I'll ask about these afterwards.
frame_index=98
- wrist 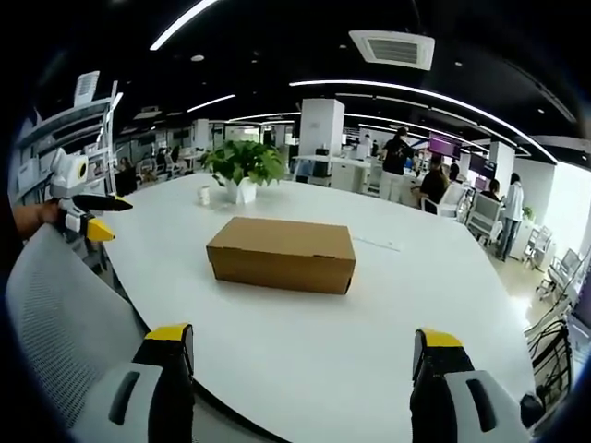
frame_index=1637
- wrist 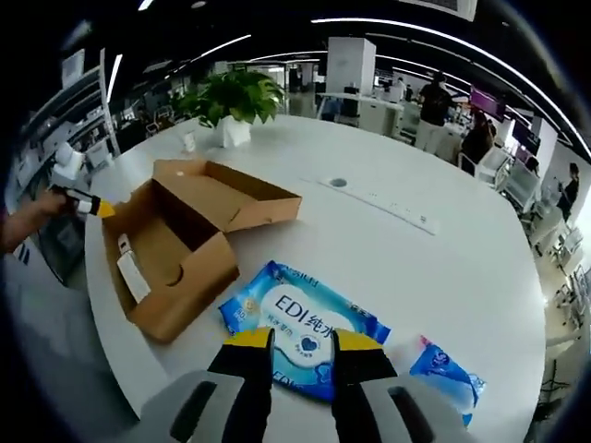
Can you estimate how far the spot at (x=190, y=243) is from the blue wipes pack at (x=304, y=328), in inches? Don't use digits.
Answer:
ten inches
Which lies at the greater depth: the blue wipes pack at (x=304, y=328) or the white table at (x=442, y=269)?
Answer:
the white table
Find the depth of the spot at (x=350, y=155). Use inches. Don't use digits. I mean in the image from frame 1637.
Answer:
twenty-three inches
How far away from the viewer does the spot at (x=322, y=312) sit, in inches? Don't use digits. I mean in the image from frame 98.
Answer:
fourteen inches
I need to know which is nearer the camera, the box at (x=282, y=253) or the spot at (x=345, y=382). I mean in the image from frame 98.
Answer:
the spot at (x=345, y=382)
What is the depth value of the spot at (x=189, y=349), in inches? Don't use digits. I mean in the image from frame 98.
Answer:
three inches
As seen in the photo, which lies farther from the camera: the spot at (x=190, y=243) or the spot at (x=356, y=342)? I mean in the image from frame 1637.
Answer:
the spot at (x=190, y=243)
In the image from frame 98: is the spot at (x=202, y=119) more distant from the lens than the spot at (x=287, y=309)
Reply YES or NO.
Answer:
YES
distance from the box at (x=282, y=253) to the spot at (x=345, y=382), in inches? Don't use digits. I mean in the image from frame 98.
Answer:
ten inches
